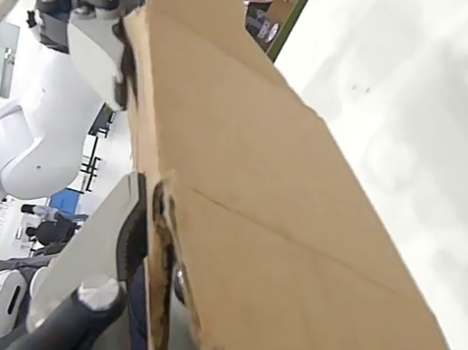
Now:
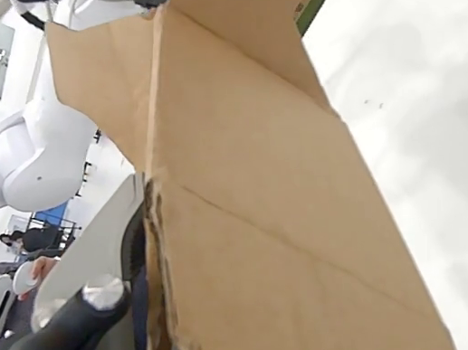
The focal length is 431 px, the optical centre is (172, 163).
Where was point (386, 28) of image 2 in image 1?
[373, 13]
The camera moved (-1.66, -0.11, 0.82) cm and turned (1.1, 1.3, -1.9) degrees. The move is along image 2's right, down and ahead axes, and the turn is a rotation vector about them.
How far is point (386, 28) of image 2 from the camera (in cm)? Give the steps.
Match in image 1: (373, 13)
Lens distortion: too large to triangulate
Depth: about 39.4 cm
